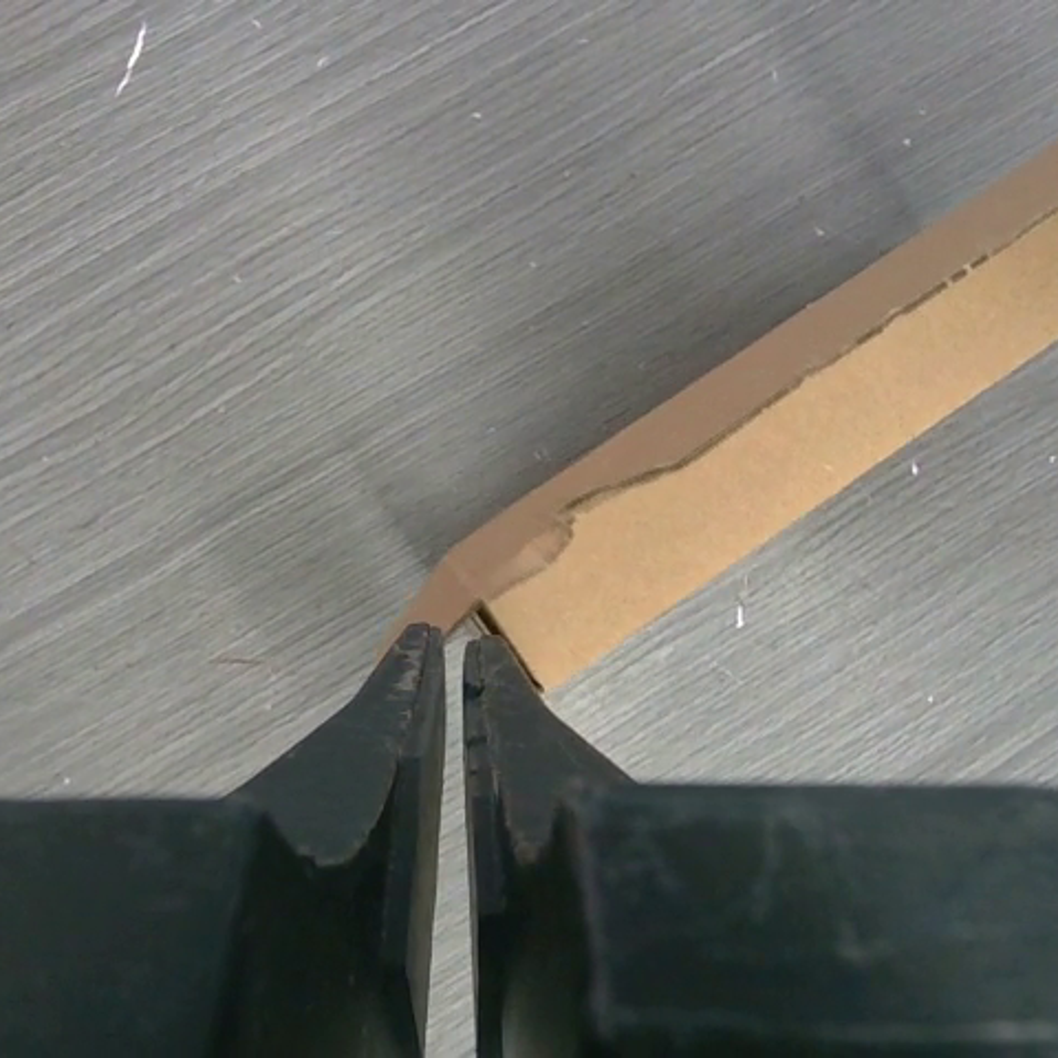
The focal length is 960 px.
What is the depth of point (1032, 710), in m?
0.323
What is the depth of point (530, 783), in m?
0.084
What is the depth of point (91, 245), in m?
0.306
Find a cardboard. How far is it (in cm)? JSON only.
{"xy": [624, 534], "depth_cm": 17.6}
